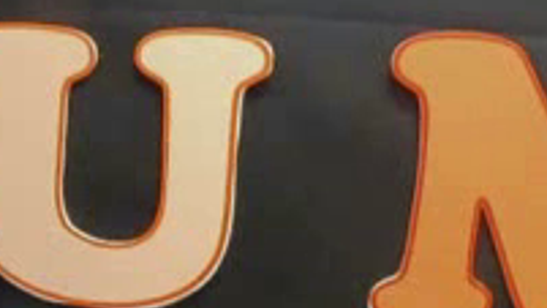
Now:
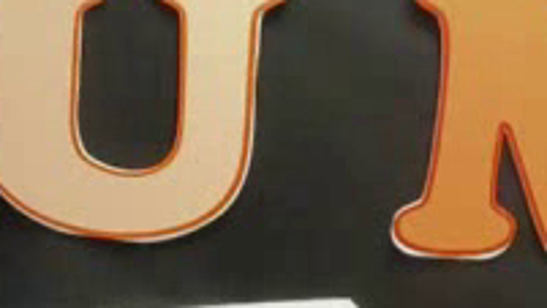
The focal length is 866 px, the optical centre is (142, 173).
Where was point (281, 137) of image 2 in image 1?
[261, 212]
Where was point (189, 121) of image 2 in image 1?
[171, 195]
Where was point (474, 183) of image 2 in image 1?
[452, 258]
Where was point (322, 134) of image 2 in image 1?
[302, 209]
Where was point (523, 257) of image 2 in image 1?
out of view
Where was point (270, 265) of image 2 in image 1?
out of view
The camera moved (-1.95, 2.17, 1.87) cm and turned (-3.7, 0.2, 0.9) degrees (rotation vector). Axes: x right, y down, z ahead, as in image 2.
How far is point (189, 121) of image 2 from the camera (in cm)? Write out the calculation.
Match in image 1: (171, 195)
Lens distortion: too large to triangulate
Estimated depth ≈ 82.3 cm
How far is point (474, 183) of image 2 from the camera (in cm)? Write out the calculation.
Match in image 1: (452, 258)
Lens distortion: too large to triangulate
Estimated depth ≈ 77.5 cm
